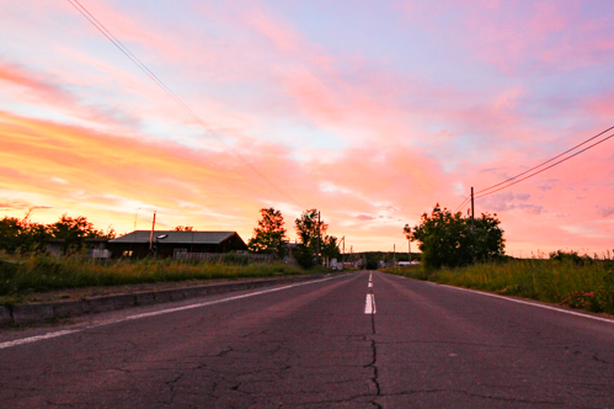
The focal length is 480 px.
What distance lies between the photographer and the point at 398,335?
6227mm

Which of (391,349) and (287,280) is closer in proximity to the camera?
(391,349)

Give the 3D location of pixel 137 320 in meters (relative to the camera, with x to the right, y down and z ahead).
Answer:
(-2.37, 1.64, 7.55)

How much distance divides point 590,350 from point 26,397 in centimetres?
498

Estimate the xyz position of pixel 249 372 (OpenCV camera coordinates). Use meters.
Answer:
(-0.45, 1.39, 4.31)

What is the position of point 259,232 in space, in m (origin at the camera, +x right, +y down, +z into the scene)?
(-6.49, 3.83, 72.32)

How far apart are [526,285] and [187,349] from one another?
12.1 meters

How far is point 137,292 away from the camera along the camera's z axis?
37.2 feet

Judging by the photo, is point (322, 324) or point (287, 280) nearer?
point (322, 324)

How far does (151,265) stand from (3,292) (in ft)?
32.4

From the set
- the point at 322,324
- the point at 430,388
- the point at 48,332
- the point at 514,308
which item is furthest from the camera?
the point at 514,308

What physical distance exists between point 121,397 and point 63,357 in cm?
157

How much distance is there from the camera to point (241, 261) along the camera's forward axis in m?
45.3

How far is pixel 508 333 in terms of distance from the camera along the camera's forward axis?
244 inches

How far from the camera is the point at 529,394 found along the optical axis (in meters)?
3.35

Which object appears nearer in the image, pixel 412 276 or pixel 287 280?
pixel 287 280

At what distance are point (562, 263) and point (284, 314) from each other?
10457 millimetres

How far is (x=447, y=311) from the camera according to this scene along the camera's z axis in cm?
926

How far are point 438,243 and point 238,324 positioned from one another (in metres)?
35.7

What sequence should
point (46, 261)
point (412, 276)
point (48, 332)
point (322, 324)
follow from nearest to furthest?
1. point (48, 332)
2. point (322, 324)
3. point (46, 261)
4. point (412, 276)

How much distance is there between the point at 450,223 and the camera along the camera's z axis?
134 feet

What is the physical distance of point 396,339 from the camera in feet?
19.5

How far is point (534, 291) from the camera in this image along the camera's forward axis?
13400mm
